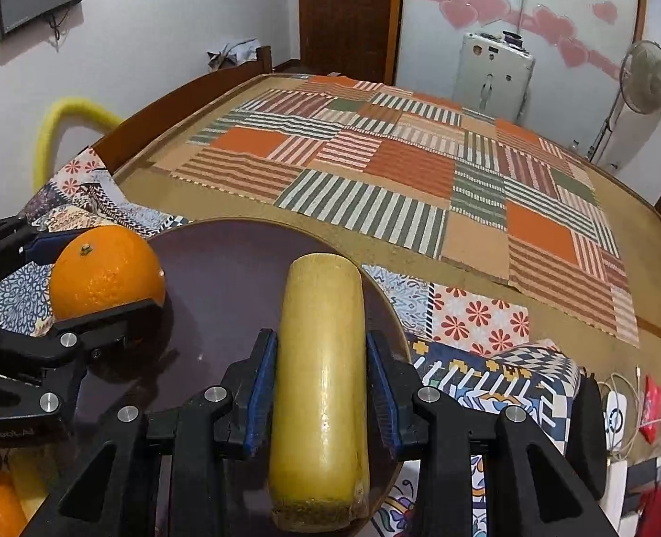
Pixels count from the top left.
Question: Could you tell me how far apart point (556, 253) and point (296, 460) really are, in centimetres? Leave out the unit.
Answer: 60.3

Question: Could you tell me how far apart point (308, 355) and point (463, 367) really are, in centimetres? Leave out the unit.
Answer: 9.7

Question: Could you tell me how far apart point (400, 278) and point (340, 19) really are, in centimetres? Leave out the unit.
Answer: 245.4

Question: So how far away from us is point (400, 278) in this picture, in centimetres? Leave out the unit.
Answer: 41.3

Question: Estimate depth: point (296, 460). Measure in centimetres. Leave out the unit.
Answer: 7.5

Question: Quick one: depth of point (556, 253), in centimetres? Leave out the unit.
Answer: 45.8

